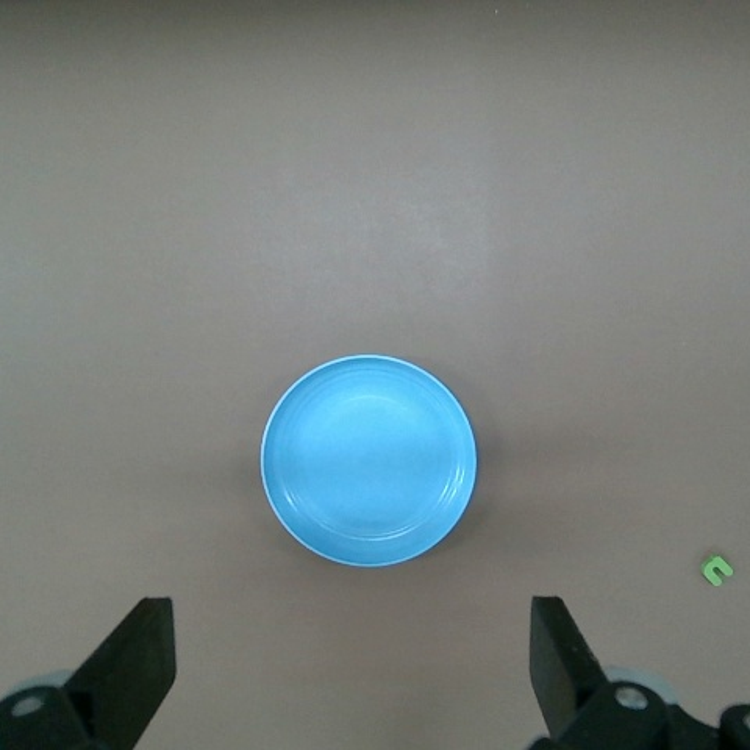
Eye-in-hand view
The separation between the fingertips and the blue plate seen at column 367, row 460 measures 41 centimeters.
